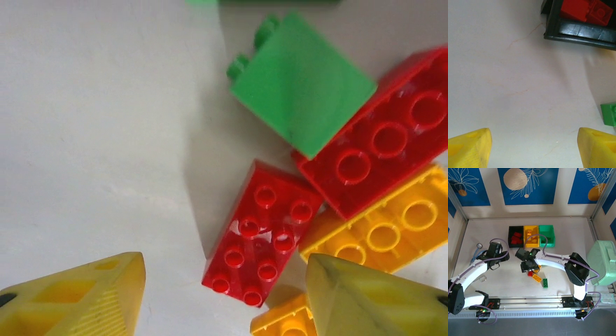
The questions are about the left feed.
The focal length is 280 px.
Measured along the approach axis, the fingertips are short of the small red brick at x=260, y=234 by 2.5 centimetres.
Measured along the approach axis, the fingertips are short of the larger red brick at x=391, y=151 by 2.7 centimetres.
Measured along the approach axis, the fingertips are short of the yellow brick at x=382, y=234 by 2.2 centimetres.
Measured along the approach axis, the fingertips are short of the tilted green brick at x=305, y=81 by 2.5 centimetres.
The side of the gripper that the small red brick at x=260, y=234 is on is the right.
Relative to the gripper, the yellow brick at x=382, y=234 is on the right.
